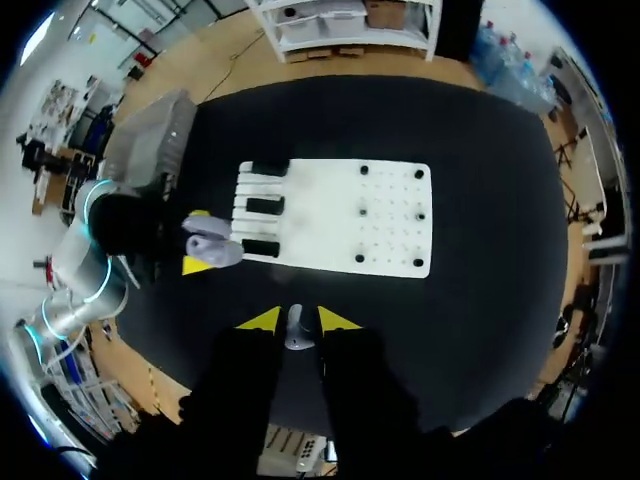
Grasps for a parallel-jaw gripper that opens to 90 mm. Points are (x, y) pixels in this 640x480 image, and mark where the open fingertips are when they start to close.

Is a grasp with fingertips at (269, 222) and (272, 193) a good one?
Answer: Yes

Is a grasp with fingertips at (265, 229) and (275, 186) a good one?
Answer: Yes

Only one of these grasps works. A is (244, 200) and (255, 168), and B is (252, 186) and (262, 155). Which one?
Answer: B

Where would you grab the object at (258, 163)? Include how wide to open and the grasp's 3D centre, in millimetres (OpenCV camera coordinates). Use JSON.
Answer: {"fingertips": [[271, 184], [277, 158]], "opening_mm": 42, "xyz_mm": [-49, -93, 305]}

